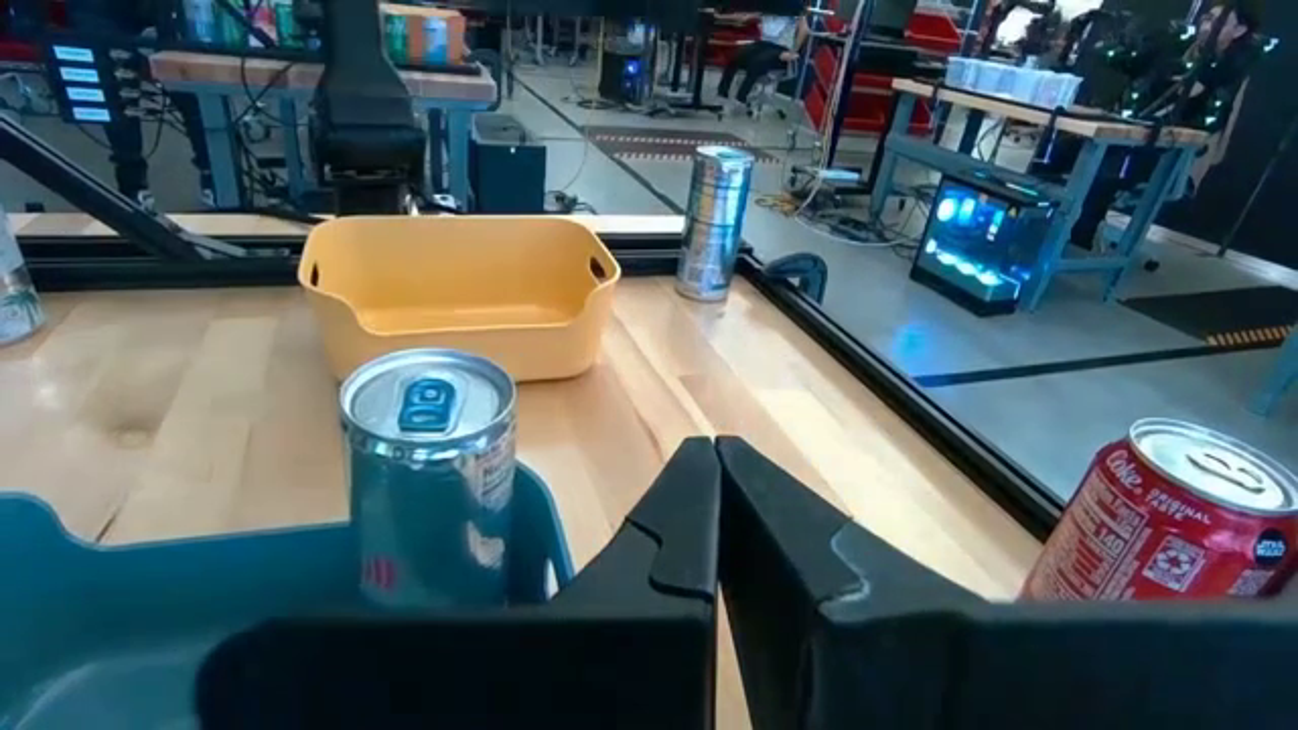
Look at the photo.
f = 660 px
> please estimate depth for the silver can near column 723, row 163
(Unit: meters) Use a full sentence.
The silver can near column 723, row 163 has a depth from the camera of 0.574 meters.
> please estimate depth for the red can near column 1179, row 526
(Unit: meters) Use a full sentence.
The red can near column 1179, row 526 has a depth from the camera of 0.230 meters.
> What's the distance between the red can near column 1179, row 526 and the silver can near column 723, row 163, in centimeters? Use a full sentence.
The distance from the red can near column 1179, row 526 to the silver can near column 723, row 163 is 43.4 centimeters.
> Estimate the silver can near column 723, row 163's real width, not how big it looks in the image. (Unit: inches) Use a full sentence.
A gripper closing on the silver can near column 723, row 163 needs an opening of about 2.0 inches.
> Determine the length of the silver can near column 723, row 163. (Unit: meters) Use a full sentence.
The span of the silver can near column 723, row 163 along its longest direction is 0.138 meters.
